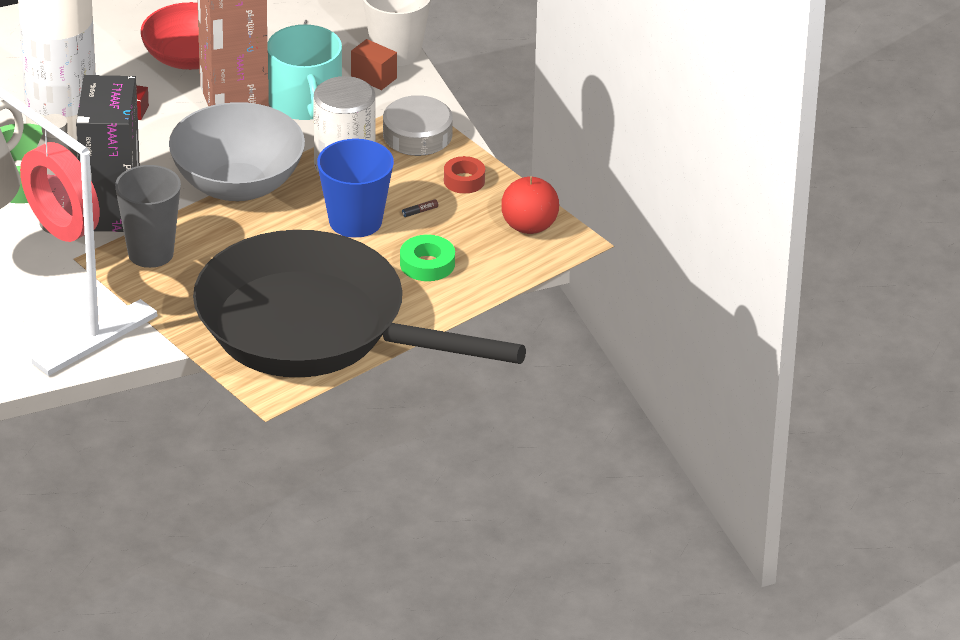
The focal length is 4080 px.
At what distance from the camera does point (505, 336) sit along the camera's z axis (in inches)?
222.30

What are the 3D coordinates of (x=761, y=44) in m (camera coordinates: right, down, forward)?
(0.334, -0.327, 4.847)

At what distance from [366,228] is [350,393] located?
2.466 feet

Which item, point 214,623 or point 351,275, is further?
point 214,623

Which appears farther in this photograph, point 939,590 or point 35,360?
point 939,590

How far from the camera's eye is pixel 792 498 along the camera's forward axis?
5395 mm

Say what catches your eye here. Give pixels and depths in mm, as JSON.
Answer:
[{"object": "box", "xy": [108, 138], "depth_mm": 4745}]

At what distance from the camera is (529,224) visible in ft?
15.780

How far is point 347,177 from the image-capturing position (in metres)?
4.856

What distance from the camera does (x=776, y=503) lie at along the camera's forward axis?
5.174 meters

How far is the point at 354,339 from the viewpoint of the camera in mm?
4679

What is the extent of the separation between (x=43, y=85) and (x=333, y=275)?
448mm

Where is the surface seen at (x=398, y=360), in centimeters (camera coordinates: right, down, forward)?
(-11.2, 5.6, 560.2)

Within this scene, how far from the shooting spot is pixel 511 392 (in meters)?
5.553

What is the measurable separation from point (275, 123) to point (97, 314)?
413mm

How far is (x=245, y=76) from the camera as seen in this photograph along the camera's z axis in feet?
16.359

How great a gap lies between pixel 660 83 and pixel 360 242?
608 mm

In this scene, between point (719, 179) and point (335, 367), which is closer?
point (335, 367)
